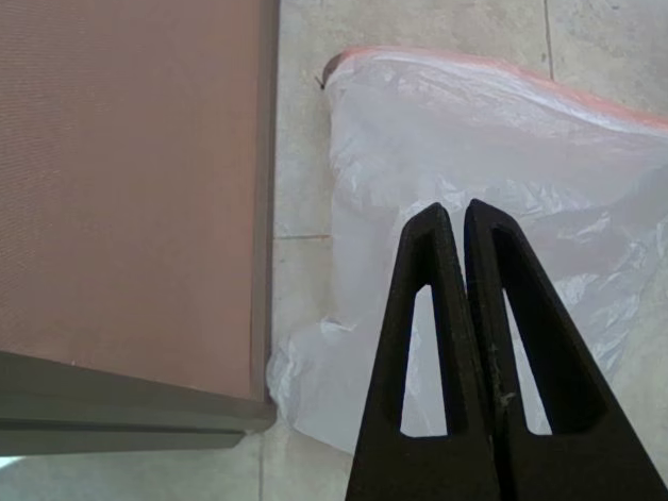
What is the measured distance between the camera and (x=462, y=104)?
648 millimetres

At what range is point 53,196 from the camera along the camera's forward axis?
321mm

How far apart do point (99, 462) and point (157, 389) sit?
1.203 ft

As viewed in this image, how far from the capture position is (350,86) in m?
0.68

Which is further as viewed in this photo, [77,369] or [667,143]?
[667,143]

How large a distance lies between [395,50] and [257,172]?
184mm

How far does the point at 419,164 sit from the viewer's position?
56.9cm

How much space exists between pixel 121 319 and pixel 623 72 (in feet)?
1.97

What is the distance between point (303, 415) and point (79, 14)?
0.34 metres

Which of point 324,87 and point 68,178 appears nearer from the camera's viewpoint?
point 68,178

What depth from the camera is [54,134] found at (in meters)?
0.32

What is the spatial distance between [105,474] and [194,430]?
0.941 ft

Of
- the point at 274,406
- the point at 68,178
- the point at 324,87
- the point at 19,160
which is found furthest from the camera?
the point at 324,87

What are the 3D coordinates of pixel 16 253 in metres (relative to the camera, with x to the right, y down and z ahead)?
(-0.127, 0.001, 0.292)

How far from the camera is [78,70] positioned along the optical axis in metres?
0.35

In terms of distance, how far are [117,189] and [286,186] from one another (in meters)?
0.36

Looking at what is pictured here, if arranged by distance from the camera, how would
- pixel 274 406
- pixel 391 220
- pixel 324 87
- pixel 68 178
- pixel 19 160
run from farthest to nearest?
pixel 324 87 → pixel 274 406 → pixel 391 220 → pixel 68 178 → pixel 19 160

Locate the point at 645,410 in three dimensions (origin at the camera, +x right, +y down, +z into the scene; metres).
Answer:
(0.292, 0.151, 0.631)

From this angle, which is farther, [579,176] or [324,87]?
[324,87]

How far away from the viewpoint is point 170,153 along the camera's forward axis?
45.9cm

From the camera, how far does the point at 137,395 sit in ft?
1.20

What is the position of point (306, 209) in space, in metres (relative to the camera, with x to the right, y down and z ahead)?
(-0.028, -0.043, 0.729)

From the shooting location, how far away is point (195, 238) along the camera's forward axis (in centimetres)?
49.4
